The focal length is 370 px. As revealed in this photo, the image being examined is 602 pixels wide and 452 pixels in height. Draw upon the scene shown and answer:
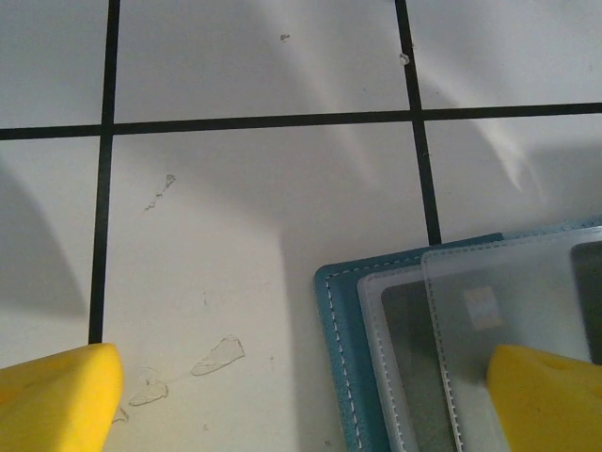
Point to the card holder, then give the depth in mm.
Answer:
(341,358), 98 mm

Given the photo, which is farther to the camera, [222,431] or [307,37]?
[307,37]

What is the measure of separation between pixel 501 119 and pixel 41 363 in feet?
0.474

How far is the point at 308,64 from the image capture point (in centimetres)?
12.4

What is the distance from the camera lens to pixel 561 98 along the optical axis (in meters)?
0.123

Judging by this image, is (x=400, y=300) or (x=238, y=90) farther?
(x=238, y=90)

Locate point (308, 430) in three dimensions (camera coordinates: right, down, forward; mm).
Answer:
(3, 54, 99)

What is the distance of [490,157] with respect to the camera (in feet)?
0.386

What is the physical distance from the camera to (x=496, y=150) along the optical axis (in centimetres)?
11.8

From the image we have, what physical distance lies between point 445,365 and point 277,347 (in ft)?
0.149

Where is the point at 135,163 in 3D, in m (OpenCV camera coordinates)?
(-0.051, -0.020, 0.115)

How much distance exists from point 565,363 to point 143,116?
13.1 cm

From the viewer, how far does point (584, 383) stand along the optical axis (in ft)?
0.231

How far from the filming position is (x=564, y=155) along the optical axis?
0.389 ft

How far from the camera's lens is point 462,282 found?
10.2 centimetres

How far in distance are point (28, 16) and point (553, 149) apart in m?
0.180

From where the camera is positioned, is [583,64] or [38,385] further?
[583,64]

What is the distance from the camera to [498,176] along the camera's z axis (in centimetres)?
11.6
